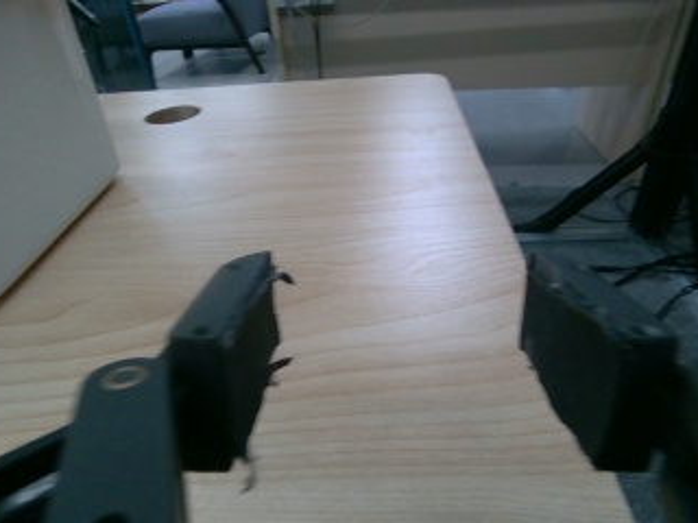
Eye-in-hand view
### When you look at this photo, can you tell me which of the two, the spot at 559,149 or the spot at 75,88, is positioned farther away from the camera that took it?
the spot at 559,149

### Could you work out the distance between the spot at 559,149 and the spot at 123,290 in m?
Around 1.808 meters.

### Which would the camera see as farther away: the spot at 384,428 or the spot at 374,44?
The spot at 374,44 is further.

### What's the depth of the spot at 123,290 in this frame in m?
Close to 0.216 meters.

